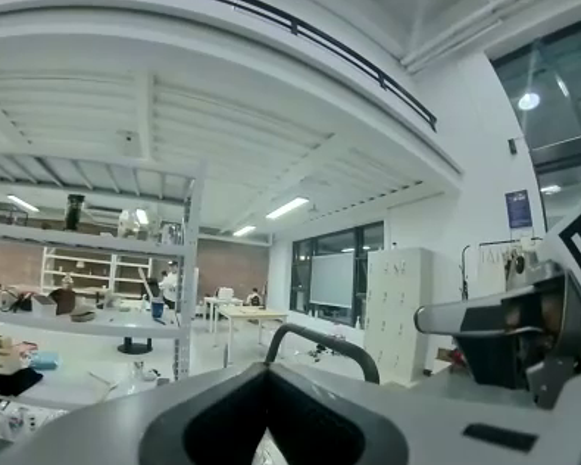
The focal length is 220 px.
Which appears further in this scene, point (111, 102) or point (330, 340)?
point (111, 102)

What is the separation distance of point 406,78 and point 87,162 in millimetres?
4696

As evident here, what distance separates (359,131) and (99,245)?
2110mm

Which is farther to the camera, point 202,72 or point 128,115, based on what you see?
point 128,115

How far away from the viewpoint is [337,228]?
5.026m

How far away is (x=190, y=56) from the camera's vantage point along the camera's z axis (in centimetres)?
114.9

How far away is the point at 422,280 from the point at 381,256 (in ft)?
2.369

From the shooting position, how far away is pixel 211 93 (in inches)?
70.62

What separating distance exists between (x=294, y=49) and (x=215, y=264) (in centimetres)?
496.1

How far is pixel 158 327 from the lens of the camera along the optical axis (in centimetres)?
91.8

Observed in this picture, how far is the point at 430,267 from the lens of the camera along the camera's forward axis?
9.822 ft

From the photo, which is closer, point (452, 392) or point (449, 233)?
point (452, 392)

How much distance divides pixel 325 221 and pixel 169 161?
3.641 meters

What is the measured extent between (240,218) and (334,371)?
11.873 feet

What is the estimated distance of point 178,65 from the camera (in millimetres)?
1196

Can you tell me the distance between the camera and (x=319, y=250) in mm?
5760

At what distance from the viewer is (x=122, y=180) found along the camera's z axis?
119.3 centimetres

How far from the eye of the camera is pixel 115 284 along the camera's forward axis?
4498 mm

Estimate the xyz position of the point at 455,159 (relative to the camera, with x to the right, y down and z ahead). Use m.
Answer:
(2.240, -1.014, 2.682)

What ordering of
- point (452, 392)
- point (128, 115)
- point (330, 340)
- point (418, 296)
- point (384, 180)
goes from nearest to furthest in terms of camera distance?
point (330, 340), point (452, 392), point (128, 115), point (418, 296), point (384, 180)

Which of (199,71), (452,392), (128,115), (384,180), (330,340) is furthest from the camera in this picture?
(384,180)

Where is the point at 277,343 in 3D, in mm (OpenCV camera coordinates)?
(-46, 443, 821)

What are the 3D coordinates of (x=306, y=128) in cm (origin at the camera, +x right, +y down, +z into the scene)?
(18.8, -112.1, 232.7)
